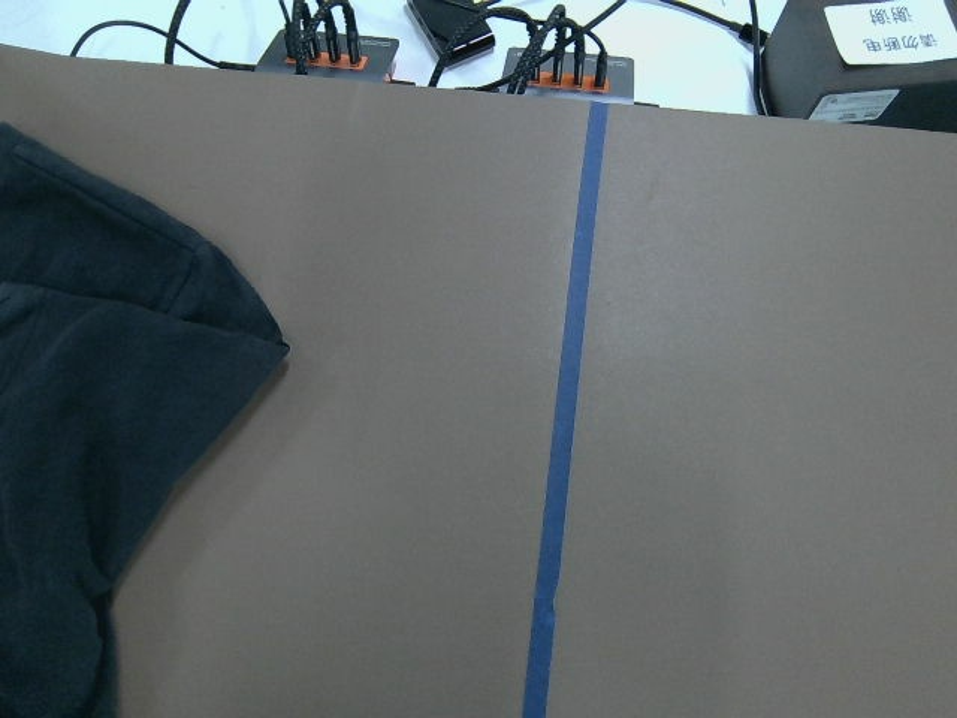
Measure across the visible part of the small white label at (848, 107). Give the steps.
True span ~ 5.0 cm
Edges: (813, 111), (889, 104)
Apparent span = sqrt((889 - 813)**2 + (111 - 104)**2) = 76 px
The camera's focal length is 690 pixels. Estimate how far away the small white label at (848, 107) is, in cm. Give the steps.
Depth = focal length * true span / apparent span = 690 * 5.0 / 76 = 45.4 cm
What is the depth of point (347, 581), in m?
0.312
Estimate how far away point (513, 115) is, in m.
0.391
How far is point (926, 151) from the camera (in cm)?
37.7
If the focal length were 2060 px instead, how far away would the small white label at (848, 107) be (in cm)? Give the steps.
Depth = focal length * true span / apparent span = 2060 * 5.0 / 76 = 135.5 cm
